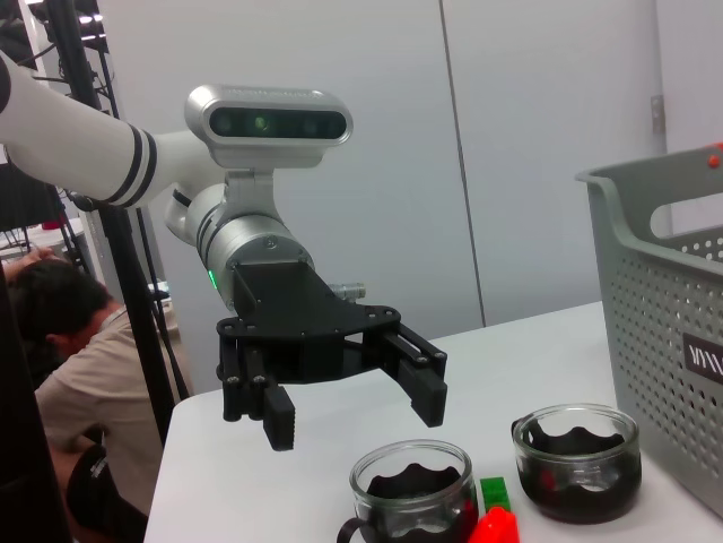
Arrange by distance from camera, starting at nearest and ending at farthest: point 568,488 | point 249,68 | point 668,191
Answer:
point 568,488, point 668,191, point 249,68

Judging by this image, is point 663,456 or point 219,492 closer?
point 663,456

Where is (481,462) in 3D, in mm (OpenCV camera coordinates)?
(85, 141, 517)

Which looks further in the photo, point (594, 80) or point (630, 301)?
point (594, 80)

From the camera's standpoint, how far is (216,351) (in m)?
0.802

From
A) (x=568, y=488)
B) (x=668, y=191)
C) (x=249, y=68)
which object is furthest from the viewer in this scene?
(x=249, y=68)

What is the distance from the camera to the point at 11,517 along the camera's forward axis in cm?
66.5

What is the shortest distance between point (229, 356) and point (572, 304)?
621 millimetres

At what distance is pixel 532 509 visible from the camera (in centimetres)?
44.6

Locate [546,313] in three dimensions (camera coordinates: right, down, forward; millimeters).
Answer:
(226, 49, 872)

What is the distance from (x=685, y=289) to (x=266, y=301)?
230 millimetres

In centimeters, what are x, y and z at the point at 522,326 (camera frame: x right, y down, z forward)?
(18.1, 6.0, 80.6)

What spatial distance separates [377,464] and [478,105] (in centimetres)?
48.7

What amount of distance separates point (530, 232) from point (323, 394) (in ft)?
1.100

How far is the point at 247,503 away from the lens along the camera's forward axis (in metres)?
0.516

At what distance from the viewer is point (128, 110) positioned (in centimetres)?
74.0

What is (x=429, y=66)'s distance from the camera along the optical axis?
78.6cm

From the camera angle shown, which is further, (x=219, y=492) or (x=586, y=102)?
(x=586, y=102)

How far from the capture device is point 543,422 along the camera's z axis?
0.477 m

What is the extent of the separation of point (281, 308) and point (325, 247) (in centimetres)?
43.6

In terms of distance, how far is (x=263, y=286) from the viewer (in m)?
0.396

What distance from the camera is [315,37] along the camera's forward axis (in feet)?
2.485

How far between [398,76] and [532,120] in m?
0.172
